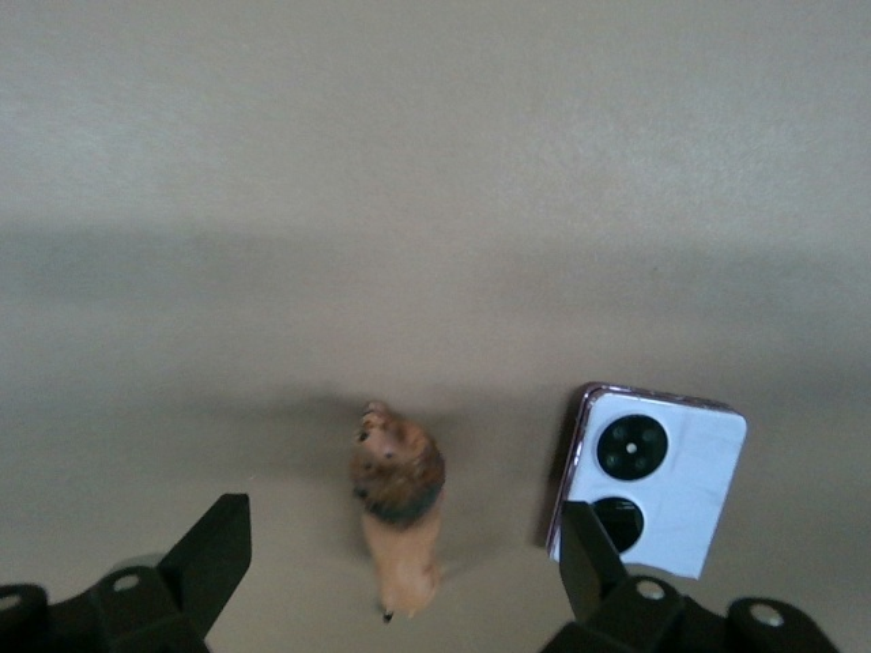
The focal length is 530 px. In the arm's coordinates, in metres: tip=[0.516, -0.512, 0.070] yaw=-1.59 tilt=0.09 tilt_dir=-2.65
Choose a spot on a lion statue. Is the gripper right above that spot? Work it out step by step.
Lion statue: pixel (399, 505)
Going straight down, the gripper lands at: (407, 502)
Gap right in the image ≈ -0.003 m
Gap up in the image ≈ -0.001 m
Image right, in the arm's axes = (cos(yaw), sin(yaw)) = (cos(-1.59), sin(-1.59)) = (-0.019, -1.000)
Image up, in the arm's axes = (-sin(yaw), cos(yaw)) = (1.000, -0.019)
Move = gap right × image right + gap up × image up = -0.003 × (-0.019, -1.000) + (-0.001) × (1.000, -0.019) = (-0.001, 0.003) m
New position = tip + move = (0.516, -0.512) + (-0.001, 0.003) = (0.515, -0.509) m
Length of the move = √((-0.001)² + 0.003²) = 0.003 m
Lined up (within 0.02 m)? 0.003 < 0.02, so yes
